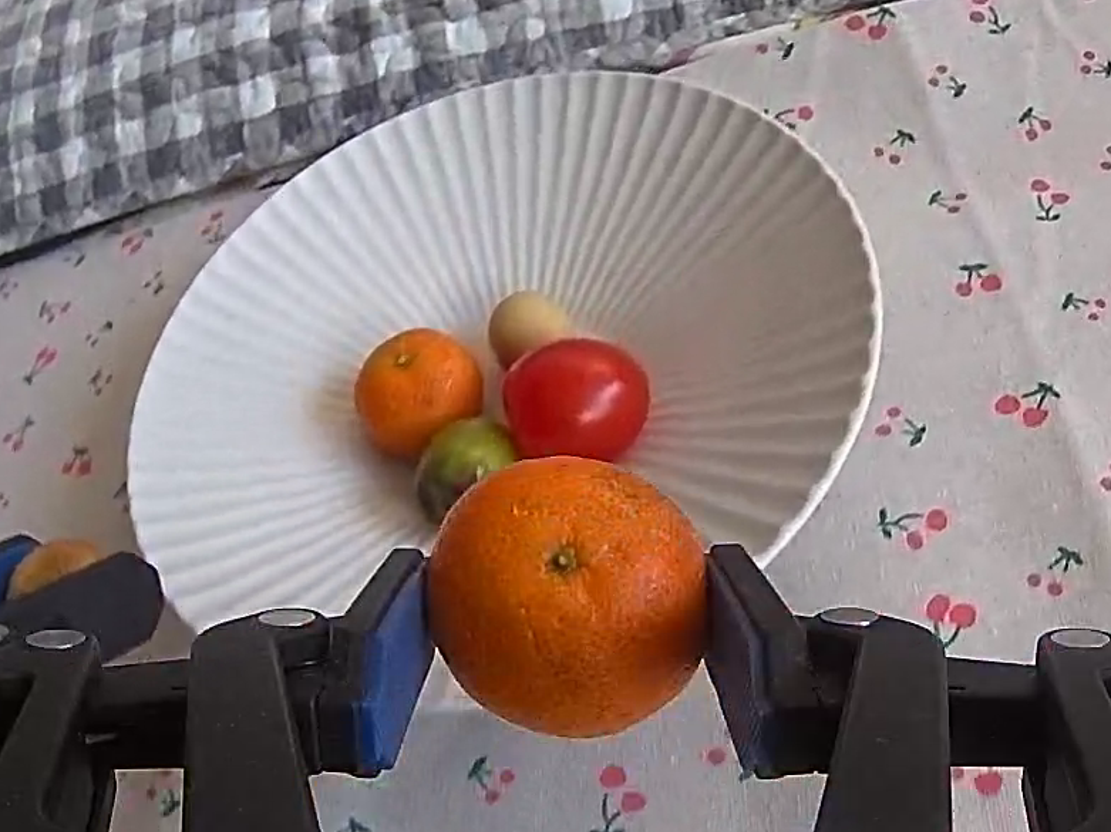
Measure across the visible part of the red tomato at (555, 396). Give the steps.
Real span ≈ 3.8 cm
Opposite edges: (503, 393), (649, 403)
Span in pixels = √((649 - 503)² + (403 - 393)²) = 146 px
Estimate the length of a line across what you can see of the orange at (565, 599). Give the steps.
Real span ≈ 3.5 cm
Opposite edges: (565, 457), (565, 736)
Span in pixels = 736 - 457 = 279 px
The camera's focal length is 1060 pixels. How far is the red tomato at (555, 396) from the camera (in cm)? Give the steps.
Distance = focal length · real span / span in pixels = 1060 · 3.8 / 146 = 27.6 cm
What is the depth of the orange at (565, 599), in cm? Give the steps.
Distance = focal length · real span / span in pixels = 1060 · 3.5 / 279 = 13.3 cm
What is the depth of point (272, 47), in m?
0.42
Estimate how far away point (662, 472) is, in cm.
26.7
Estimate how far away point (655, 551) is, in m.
0.12
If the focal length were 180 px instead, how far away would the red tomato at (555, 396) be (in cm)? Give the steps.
Distance = focal length · real span / span in pixels = 180 · 3.8 / 146 = 4.7 cm
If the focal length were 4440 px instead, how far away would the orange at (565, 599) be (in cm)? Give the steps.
Distance = focal length · real span / span in pixels = 4440 · 3.5 / 279 = 55.7 cm
